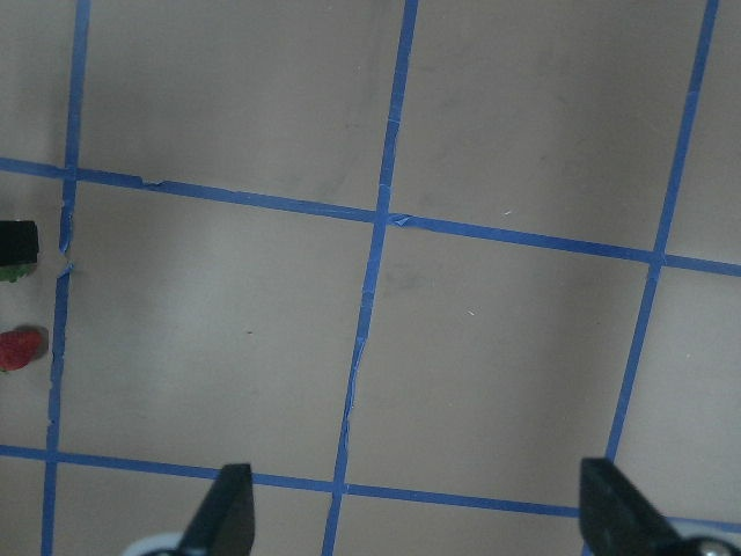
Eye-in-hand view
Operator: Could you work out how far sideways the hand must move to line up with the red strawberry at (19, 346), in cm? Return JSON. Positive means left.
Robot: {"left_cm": 28.8}
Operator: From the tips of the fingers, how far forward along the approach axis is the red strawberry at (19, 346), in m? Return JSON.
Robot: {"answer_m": 0.251}
